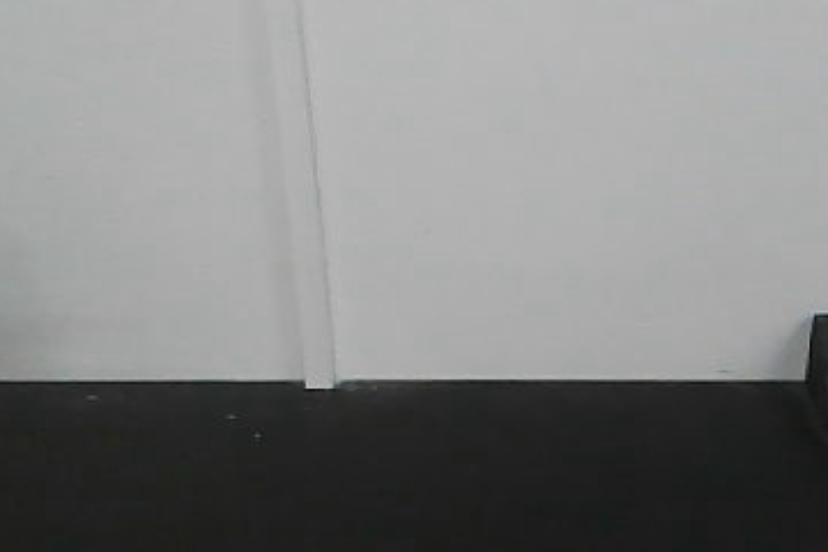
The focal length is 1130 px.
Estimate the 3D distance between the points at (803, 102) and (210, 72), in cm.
47.5
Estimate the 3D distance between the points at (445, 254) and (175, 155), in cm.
23.6
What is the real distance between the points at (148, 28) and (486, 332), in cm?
37.3
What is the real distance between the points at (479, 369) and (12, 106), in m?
0.44
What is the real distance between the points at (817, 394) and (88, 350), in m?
0.65
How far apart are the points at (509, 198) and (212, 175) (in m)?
0.25
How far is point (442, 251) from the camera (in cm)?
96.9
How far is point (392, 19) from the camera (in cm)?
88.1
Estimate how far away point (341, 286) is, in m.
0.98
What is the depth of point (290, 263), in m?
0.97
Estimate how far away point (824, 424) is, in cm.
94.2
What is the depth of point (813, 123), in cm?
91.5
